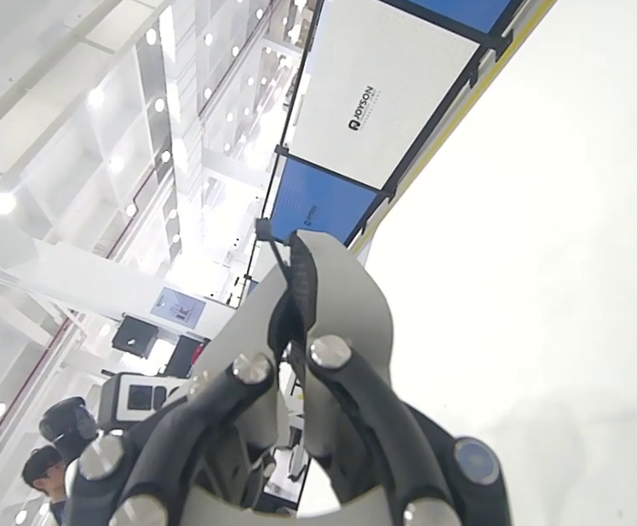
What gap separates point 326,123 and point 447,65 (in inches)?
30.10

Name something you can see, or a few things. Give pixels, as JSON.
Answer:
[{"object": "zip tie", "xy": [269, 234]}]

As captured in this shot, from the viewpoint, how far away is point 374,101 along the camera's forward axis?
226.1cm

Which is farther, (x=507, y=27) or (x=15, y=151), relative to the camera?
(x=15, y=151)

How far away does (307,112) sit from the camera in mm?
2376

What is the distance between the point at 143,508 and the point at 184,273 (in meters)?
6.168

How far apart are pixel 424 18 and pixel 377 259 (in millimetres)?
1806

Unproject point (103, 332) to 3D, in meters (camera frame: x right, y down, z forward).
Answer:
(-2.739, 0.889, 4.769)

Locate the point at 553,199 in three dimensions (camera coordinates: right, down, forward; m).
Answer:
(0.165, -0.045, 0.269)

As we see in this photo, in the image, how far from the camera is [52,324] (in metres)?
4.637

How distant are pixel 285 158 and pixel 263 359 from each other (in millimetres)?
2654

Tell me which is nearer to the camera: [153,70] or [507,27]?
[507,27]

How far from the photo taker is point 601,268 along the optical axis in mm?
207

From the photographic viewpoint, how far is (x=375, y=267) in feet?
2.128

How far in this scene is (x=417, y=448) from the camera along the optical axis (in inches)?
2.76

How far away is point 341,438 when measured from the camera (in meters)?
0.083

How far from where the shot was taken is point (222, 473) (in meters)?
0.082

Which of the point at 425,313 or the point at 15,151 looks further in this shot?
the point at 15,151
